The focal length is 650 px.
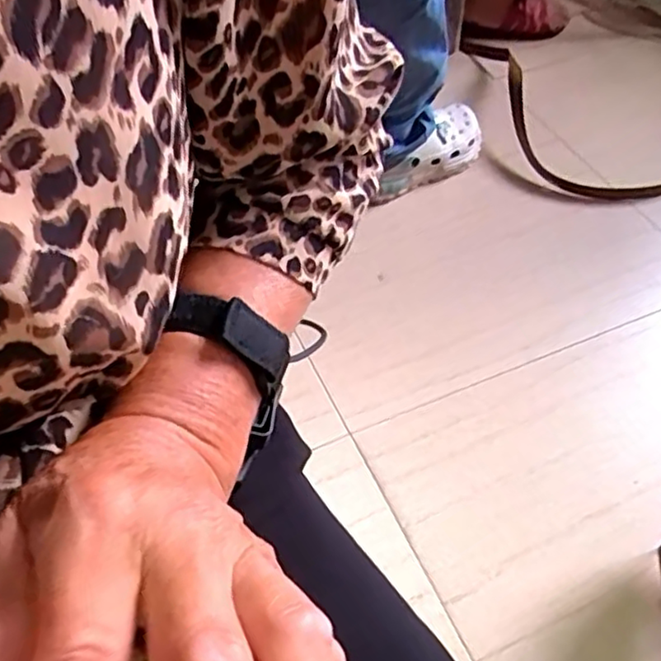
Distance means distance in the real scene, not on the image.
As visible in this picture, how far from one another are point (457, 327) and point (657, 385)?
0.278m

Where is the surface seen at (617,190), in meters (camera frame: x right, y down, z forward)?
(0.470, -0.227, 1.080)

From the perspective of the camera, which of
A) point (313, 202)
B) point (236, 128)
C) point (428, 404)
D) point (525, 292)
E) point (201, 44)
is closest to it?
point (201, 44)

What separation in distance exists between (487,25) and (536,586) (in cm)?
115.4

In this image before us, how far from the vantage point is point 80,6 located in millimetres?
160

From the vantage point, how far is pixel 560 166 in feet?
3.810

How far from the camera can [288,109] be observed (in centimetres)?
26.1

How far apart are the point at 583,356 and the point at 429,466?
0.293 metres

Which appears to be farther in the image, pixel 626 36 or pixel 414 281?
pixel 626 36

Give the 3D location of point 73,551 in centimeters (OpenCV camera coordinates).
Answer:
(-6.5, 5.6, 15.9)

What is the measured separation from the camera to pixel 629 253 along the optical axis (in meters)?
1.016

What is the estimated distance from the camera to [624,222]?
1.043 meters

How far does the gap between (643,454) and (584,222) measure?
421mm

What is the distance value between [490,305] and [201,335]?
76.2 cm

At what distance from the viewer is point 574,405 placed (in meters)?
0.833

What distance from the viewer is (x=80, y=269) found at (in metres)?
0.185

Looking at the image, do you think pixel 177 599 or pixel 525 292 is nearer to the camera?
pixel 177 599

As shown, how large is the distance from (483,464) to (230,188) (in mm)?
566

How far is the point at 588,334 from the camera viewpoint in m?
0.926

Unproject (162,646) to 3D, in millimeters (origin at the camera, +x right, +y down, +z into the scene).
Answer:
(-39, 74, 146)

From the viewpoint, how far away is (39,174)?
0.550 ft

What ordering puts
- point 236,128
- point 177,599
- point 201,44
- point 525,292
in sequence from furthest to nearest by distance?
point 525,292, point 236,128, point 201,44, point 177,599

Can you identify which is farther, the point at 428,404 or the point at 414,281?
the point at 414,281
